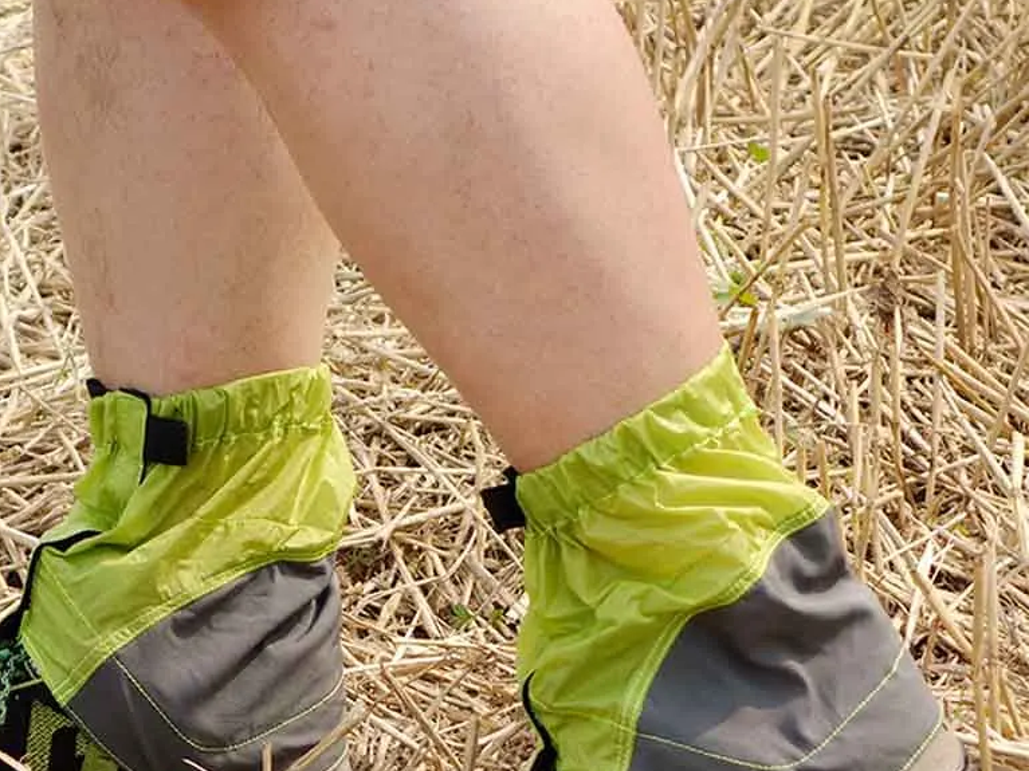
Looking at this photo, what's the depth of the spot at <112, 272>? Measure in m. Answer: 1.43m
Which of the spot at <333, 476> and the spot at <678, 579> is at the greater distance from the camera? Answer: The spot at <333, 476>
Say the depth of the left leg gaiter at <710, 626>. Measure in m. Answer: 1.26m
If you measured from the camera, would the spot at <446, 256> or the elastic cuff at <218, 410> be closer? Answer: The spot at <446, 256>
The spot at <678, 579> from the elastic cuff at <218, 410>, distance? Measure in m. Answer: 0.27m
